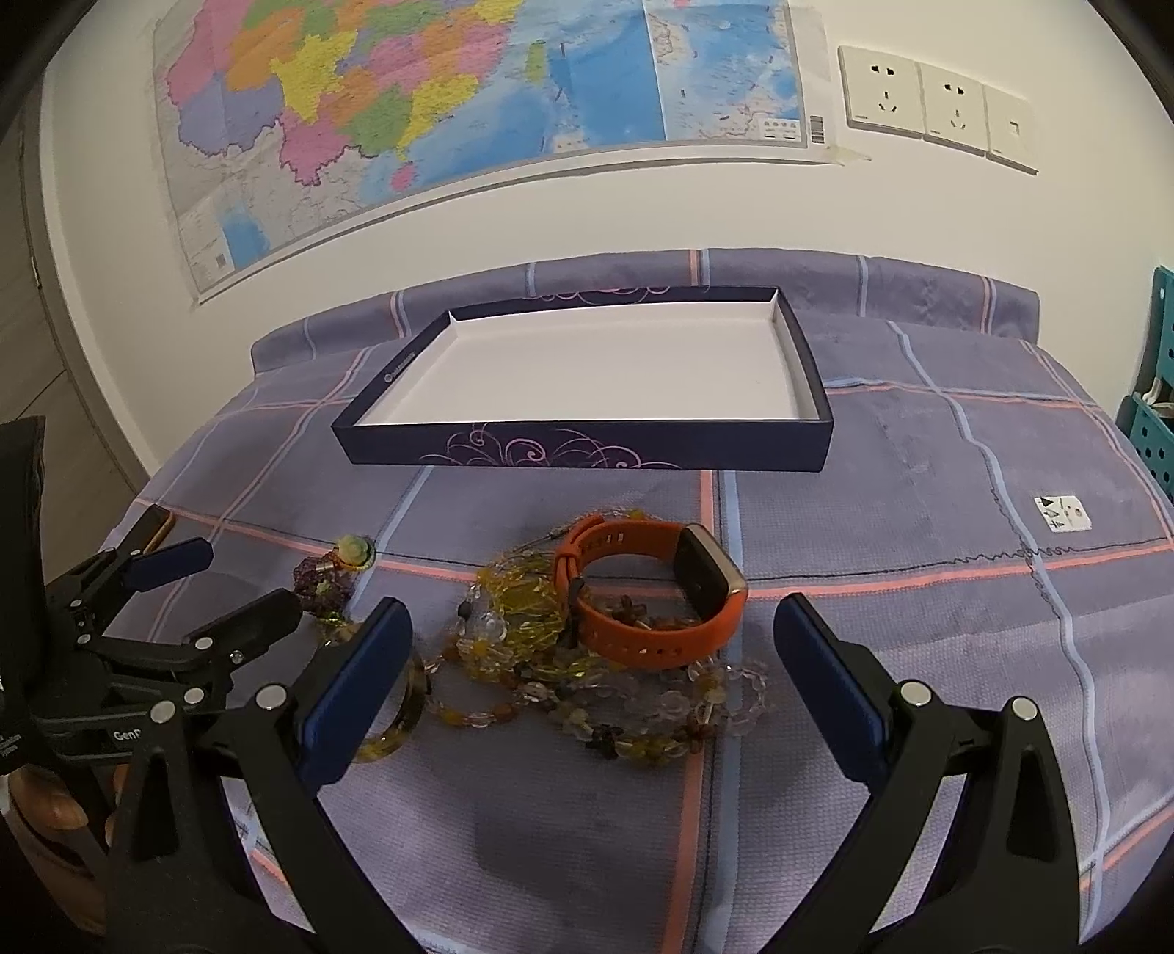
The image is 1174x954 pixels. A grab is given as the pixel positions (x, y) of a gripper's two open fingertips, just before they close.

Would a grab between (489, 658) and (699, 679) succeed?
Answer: No

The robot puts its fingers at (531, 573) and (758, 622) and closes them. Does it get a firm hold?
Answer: Yes

